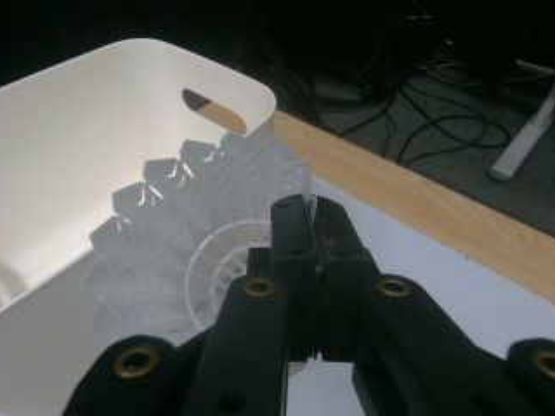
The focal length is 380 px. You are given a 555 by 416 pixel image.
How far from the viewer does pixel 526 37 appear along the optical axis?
1332 millimetres

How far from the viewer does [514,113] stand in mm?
1603

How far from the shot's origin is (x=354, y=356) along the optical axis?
79 millimetres

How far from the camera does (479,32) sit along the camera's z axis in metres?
1.56

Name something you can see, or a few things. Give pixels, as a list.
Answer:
- shuttlecock [186, 234]

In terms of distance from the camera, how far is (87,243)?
36.1 centimetres

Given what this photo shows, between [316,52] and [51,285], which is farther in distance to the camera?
[316,52]

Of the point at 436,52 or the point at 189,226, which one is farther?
the point at 436,52

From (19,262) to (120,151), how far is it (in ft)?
0.46

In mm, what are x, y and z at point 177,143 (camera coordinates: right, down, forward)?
(-104, -67, 388)

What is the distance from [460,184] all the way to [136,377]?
1.45m

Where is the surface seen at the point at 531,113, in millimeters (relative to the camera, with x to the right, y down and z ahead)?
(1061, -396, 1599)

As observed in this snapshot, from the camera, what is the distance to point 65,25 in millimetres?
1027

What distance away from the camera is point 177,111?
0.36 m

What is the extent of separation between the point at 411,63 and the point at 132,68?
5.598 feet

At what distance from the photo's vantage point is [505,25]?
55.34 inches

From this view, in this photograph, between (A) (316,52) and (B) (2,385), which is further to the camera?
(A) (316,52)

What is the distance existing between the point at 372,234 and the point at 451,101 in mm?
1547
